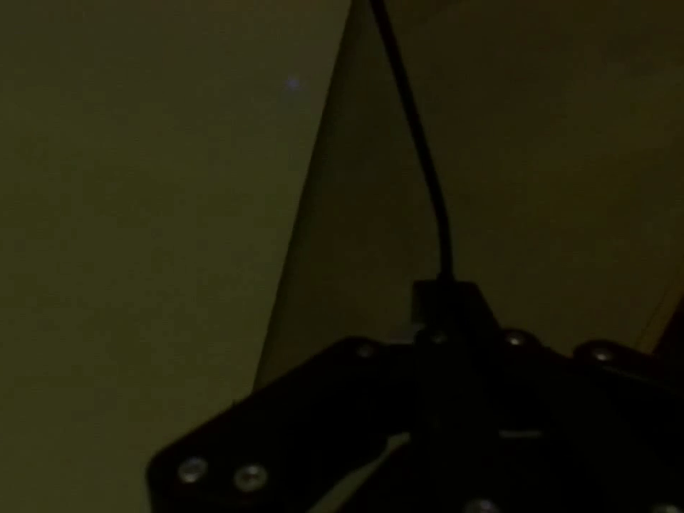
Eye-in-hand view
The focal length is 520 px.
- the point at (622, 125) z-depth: 19 centimeters
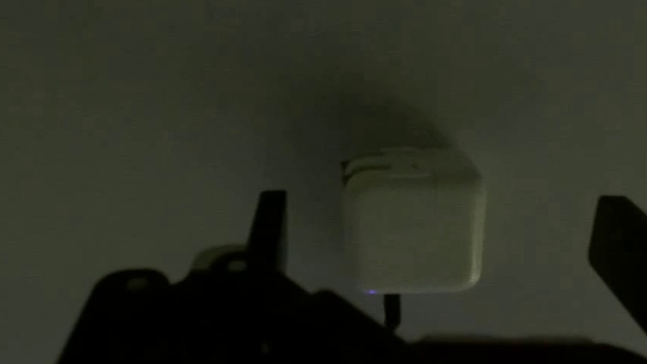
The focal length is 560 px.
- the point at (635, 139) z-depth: 20 centimeters
